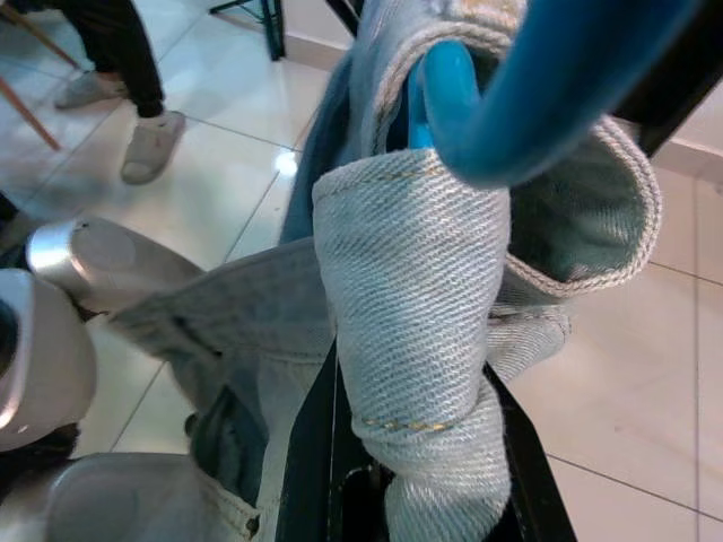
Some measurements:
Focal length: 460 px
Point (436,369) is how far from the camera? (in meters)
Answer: 0.060 meters
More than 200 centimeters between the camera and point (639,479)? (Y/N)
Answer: N
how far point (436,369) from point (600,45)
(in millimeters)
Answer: 53 millimeters
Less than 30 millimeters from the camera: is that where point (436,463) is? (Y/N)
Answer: N
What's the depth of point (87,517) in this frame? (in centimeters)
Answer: 29.9 centimeters
